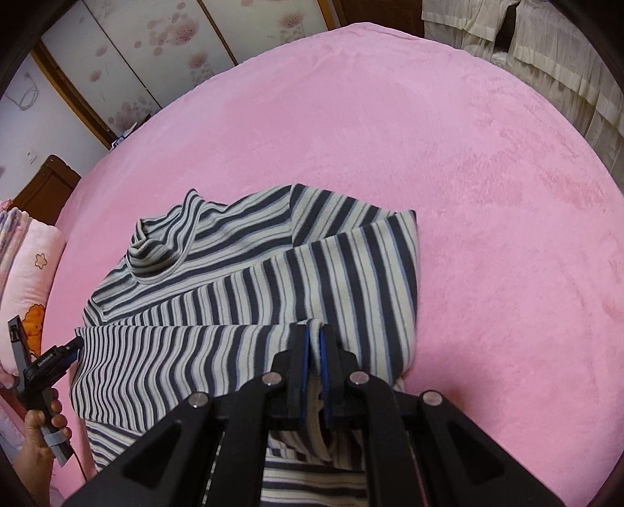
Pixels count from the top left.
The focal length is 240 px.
<question>What depth would a depth sensor at the camera report for pixel x=143, y=362? Reply in plain English.</question>
<answer>Maybe 0.186 meters.</answer>
<question>Where along the depth axis is pixel x=477, y=206, counting from the camera? Reply in plain English.</question>
<answer>It's 0.158 meters away.</answer>
<question>the depth at pixel x=447, y=298? Reply in plain English.</question>
<answer>Depth: 0.141 meters.</answer>
<question>Which one's further back, pixel x=182, y=316 or pixel x=309, y=284? Reply in plain English.</question>
<answer>I'd go with pixel x=182, y=316.</answer>
